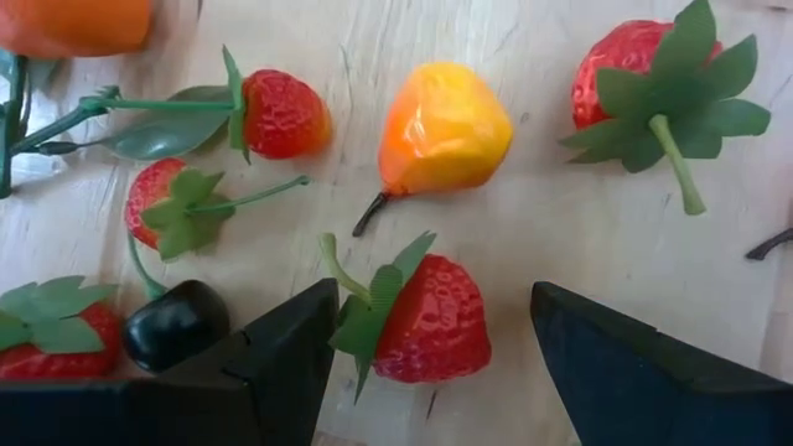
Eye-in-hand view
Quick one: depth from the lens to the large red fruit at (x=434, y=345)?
87 mm.

